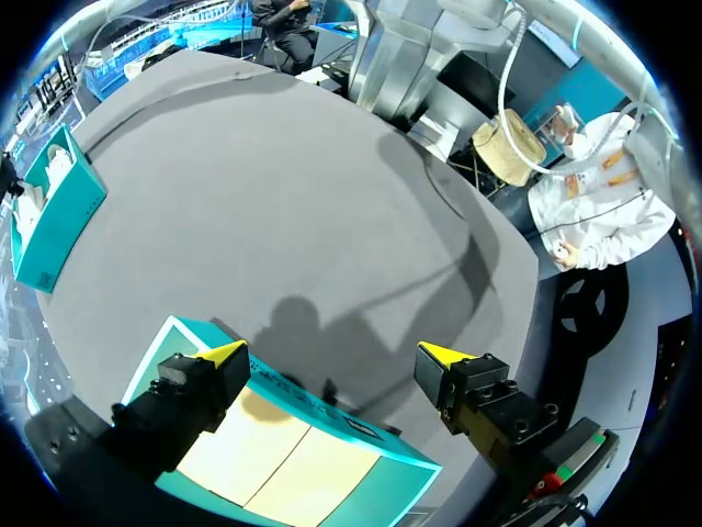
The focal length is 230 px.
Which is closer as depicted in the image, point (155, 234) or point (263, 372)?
point (263, 372)

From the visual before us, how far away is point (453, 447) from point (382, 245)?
457 millimetres

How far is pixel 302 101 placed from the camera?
489mm

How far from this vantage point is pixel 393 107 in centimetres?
77.3

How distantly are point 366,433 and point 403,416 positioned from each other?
0.136 meters

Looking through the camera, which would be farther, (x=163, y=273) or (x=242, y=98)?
(x=242, y=98)

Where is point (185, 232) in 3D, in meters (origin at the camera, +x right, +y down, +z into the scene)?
(-0.276, -0.054, 0.335)

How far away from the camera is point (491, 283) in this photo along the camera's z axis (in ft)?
1.529

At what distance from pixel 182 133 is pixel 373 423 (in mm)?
721

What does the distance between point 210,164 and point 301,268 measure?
11.41 inches

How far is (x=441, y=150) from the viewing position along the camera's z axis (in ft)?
2.881

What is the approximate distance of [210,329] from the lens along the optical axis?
0.252 meters

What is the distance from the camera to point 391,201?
0.453 metres

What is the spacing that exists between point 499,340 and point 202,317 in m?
0.603

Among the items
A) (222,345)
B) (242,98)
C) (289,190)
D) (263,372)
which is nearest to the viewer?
(222,345)

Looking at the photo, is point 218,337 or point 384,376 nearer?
point 218,337

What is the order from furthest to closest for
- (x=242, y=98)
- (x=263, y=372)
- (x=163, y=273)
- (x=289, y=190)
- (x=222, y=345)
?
(x=242, y=98) > (x=289, y=190) > (x=163, y=273) > (x=263, y=372) > (x=222, y=345)

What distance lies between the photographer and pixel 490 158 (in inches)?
52.86

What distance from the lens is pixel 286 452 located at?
10.55 inches

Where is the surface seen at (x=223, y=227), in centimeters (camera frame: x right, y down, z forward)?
(-20.6, -6.0, 35.6)

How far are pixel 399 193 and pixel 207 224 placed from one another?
1.246ft

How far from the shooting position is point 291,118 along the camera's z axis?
463 millimetres

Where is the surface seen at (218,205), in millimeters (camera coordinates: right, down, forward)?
(-224, -103, 364)
